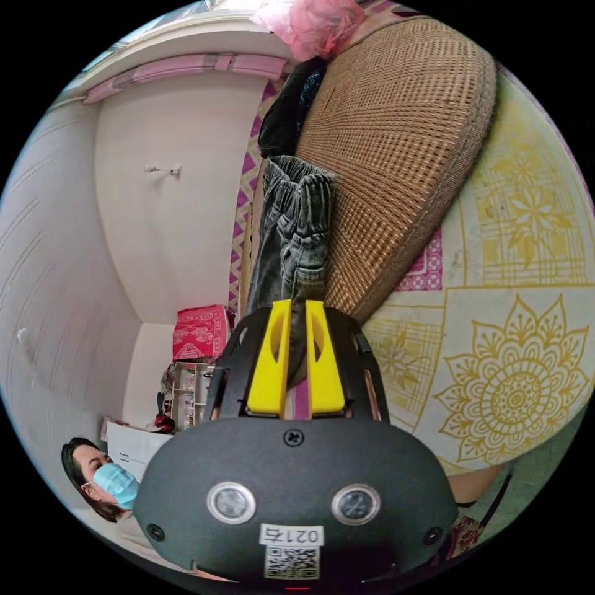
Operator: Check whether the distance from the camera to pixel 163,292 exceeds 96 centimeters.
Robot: Yes
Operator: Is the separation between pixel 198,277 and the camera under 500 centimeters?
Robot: Yes
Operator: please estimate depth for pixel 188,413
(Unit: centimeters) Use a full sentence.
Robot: The camera sees pixel 188,413 at a depth of 208.0 centimeters.
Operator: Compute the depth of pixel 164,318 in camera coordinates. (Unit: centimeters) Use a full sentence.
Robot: Pixel 164,318 appears at a camera distance of 272.0 centimeters.
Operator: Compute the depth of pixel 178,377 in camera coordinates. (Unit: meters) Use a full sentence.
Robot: Pixel 178,377 is at a depth of 2.271 meters.
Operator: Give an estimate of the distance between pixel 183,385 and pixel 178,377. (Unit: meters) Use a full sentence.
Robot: The Euclidean distance from pixel 183,385 to pixel 178,377 measures 0.166 meters.
